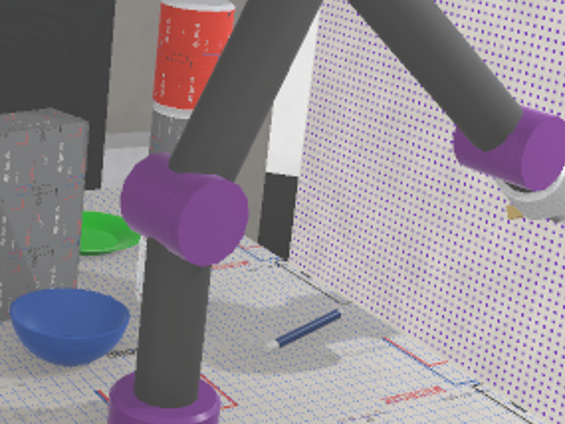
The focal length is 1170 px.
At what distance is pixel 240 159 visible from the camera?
3.056 ft

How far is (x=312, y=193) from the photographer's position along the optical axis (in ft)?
5.872

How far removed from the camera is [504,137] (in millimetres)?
1077

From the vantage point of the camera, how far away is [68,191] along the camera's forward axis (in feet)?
3.857

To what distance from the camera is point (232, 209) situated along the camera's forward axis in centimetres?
92.4

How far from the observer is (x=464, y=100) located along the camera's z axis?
3.429ft

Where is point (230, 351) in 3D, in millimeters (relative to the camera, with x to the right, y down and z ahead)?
(-52, 138, 1166)

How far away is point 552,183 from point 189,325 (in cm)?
38.1

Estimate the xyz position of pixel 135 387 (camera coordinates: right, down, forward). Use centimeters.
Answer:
(-12.3, 14.6, 97.9)

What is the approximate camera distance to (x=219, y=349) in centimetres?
116.7

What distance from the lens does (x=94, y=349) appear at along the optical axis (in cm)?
106.4

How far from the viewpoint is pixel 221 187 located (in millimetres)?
908

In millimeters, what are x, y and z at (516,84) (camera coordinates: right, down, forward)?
(281, -155, 1437)
